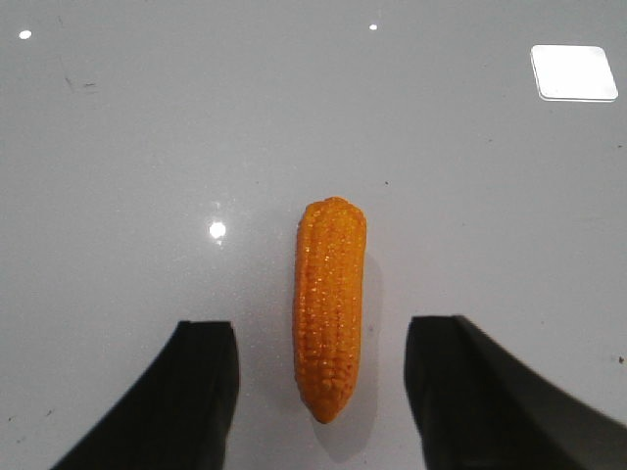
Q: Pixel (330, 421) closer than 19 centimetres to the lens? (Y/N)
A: N
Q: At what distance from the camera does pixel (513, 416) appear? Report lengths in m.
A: Maybe 0.078 metres.
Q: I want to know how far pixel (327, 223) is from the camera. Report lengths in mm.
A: It's about 299 millimetres away.
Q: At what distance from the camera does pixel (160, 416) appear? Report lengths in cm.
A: Close to 8.1 centimetres.
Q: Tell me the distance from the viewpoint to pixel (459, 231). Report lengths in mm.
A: 342 millimetres.
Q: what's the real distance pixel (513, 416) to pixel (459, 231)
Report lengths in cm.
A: Close to 27.5 centimetres.
